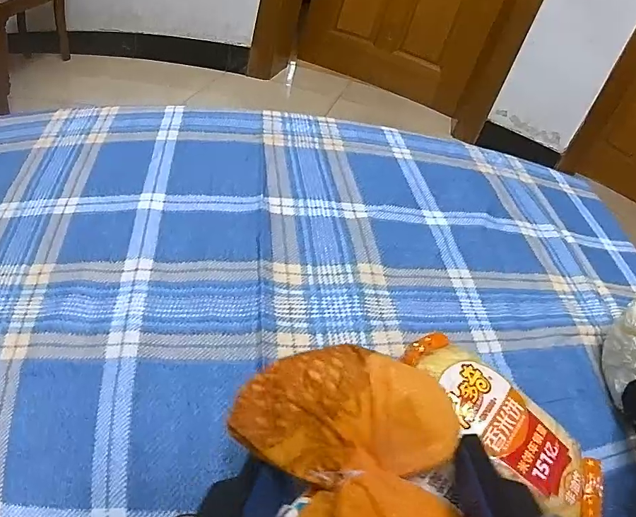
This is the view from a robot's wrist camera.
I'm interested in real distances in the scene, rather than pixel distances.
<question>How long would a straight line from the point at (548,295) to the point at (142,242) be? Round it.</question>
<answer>0.21m</answer>
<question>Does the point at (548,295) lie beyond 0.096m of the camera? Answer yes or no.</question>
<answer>yes</answer>
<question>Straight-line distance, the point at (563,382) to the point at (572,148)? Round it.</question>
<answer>1.73m</answer>
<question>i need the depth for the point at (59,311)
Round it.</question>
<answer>0.15m</answer>
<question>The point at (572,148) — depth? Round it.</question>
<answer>1.54m</answer>
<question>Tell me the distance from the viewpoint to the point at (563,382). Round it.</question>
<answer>0.17m</answer>
